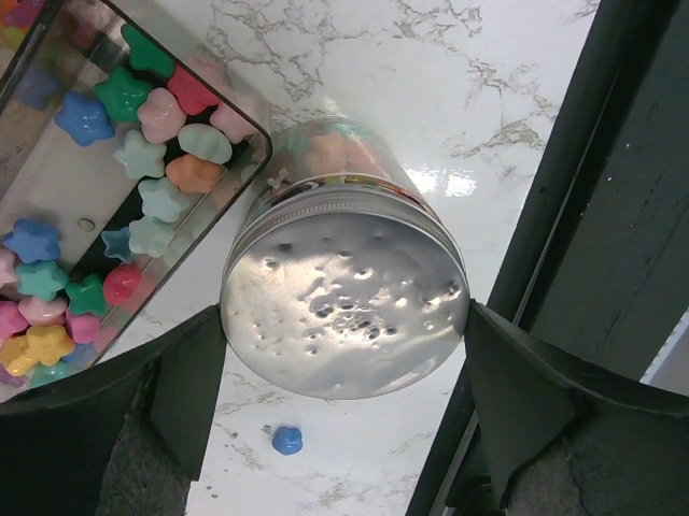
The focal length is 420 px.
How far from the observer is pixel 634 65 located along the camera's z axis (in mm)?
222

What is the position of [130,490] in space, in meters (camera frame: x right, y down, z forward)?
(-0.042, 0.045, 0.081)

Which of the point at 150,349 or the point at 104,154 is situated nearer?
the point at 150,349

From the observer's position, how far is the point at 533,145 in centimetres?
23.4

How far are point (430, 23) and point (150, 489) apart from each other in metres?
0.21

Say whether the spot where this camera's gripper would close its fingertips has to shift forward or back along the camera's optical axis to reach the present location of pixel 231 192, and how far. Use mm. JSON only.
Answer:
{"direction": "forward", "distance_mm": 26}

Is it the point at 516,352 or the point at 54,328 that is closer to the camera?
the point at 516,352

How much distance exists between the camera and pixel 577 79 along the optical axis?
0.726ft

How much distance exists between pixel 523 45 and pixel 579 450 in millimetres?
198

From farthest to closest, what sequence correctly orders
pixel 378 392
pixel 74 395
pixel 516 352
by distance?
pixel 378 392
pixel 516 352
pixel 74 395

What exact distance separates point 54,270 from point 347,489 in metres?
0.30

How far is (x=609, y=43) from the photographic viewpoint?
0.708ft

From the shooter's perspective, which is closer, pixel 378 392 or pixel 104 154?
pixel 378 392

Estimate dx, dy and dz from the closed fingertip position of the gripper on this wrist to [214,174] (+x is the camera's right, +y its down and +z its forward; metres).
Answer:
(-0.064, -0.060, 0.056)

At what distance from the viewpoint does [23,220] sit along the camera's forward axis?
20.7cm

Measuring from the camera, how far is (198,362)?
0.378ft

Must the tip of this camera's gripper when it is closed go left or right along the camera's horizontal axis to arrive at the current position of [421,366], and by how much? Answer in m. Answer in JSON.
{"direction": "right", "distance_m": 0.026}

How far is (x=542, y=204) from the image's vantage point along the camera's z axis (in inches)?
10.19

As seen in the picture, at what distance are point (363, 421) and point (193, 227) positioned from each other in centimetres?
20.5

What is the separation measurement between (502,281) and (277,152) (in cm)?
17.2

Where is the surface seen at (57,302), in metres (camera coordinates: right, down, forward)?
(-0.163, 0.024, 0.233)

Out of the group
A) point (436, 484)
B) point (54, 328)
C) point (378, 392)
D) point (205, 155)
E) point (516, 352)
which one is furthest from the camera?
point (436, 484)

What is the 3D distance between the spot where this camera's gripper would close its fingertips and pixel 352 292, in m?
0.02

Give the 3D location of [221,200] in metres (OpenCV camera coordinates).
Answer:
(-0.058, -0.026, 0.188)

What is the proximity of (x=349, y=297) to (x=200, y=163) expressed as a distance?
11.3cm

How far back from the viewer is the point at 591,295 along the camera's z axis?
0.949 feet

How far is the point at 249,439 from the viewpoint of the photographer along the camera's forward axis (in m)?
0.33
